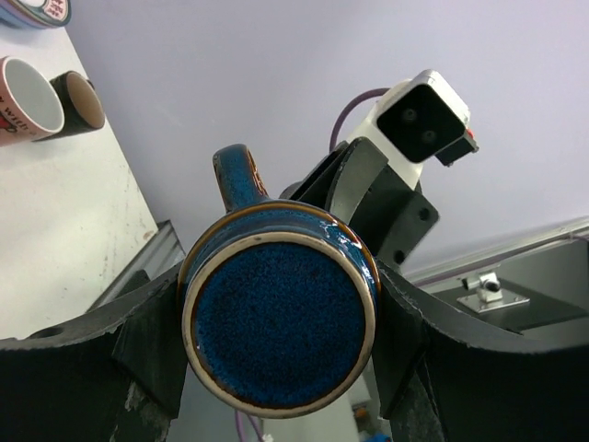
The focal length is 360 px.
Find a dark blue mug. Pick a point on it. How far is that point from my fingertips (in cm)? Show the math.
Where the fingertips would meet: pixel (280, 283), depth ≈ 14.8 cm
Dark blue mug: pixel (279, 284), depth ≈ 9.3 cm
Ahead = object depth − fingertip depth = 9.3 − 14.8 = -5.5 cm
Right of the fingertips ≈ 0.3 cm
Down from the fingertips ≈ -0.9 cm
Straight-line distance = √(ahead² + right² + down²) = √((-5.5)² + 0.3² + (-0.9)²) = 5.6 cm
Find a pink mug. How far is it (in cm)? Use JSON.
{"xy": [35, 94], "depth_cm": 34.2}
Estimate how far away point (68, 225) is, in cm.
44.1
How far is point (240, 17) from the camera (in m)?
0.64
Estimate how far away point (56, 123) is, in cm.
34.4
